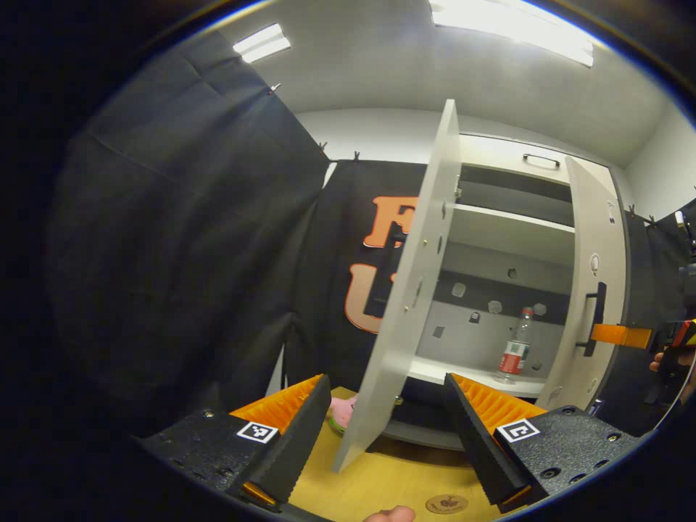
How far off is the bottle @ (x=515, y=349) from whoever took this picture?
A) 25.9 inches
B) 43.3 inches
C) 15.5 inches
C) 15.5 inches

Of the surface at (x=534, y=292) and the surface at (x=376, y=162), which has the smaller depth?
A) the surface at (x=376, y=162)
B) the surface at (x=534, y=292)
B) the surface at (x=534, y=292)

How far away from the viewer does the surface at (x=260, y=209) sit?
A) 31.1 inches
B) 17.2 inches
A) 31.1 inches

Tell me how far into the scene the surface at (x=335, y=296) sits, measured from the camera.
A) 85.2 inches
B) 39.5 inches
B) 39.5 inches

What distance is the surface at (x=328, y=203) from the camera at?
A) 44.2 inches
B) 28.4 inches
A) 44.2 inches

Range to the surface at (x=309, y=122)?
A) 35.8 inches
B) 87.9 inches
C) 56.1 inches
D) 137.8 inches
B) 87.9 inches

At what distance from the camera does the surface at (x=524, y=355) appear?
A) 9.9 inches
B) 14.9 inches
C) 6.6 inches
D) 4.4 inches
B) 14.9 inches

